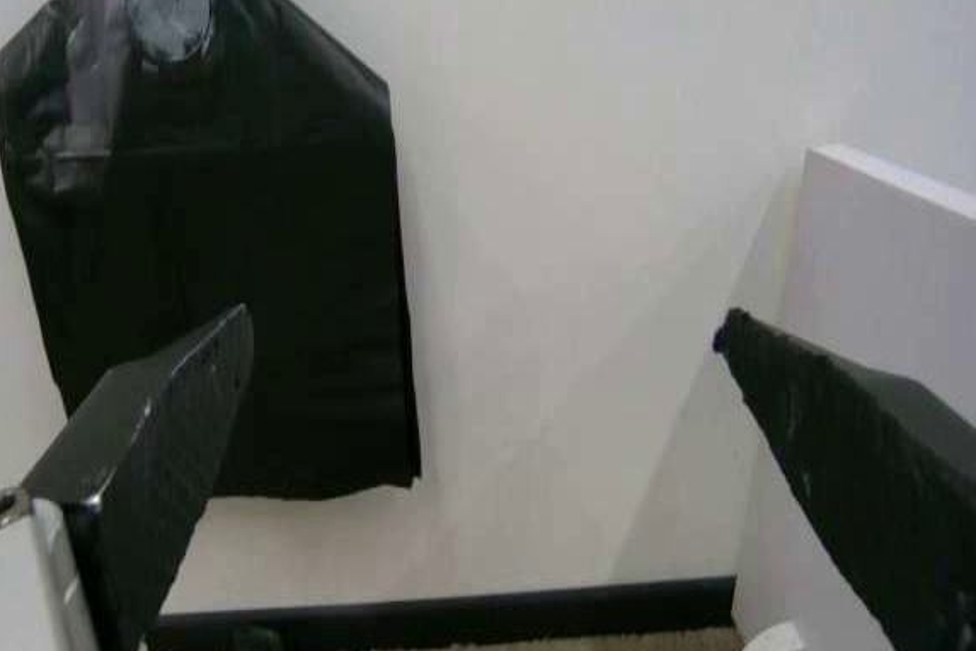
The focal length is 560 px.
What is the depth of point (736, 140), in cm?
48.2
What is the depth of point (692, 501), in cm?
59.7
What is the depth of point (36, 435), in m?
0.563
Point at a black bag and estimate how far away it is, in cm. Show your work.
Location: (198, 157)
Opposite edges: (17, 224), (394, 180)
Apparent span = sqrt((394 - 17)**2 + (224 - 180)**2) = 380 px
True span ~ 30.2 cm
Depth = focal length * true span / apparent span = 560 * 30.2 / 380 = 44.5 cm
